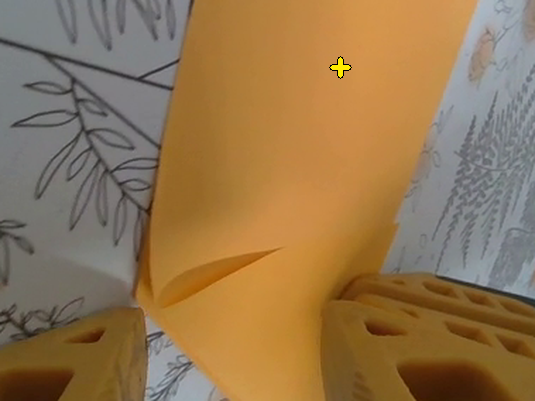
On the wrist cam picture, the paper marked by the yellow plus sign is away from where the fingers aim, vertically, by 3.3 centimeters up.
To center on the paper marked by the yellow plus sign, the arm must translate right.
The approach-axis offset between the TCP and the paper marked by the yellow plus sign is 4.0 centimeters.
